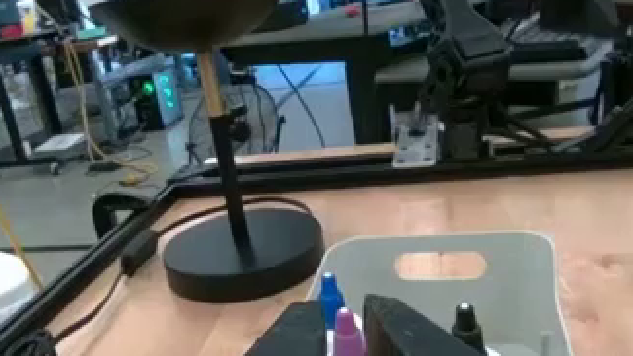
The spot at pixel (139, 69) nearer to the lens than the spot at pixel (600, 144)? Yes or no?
no
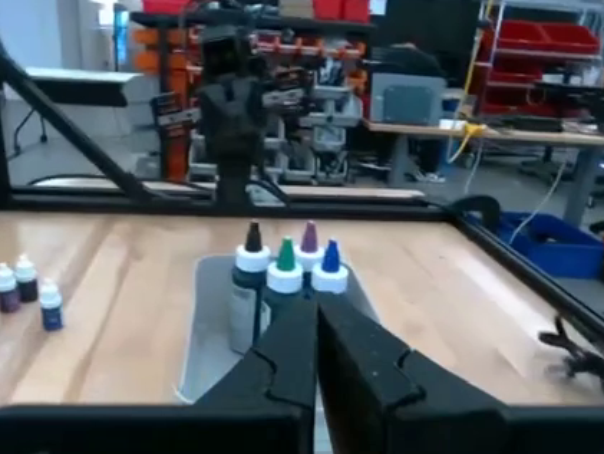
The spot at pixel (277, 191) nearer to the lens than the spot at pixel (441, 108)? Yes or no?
yes
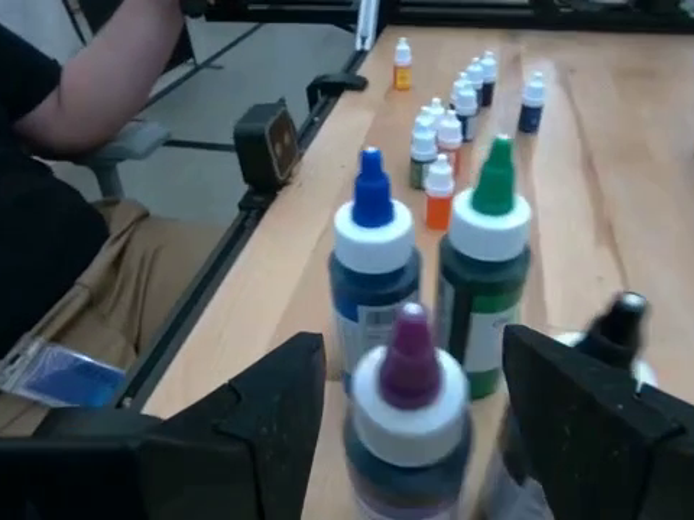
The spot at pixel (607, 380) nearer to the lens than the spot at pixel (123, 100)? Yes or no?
yes
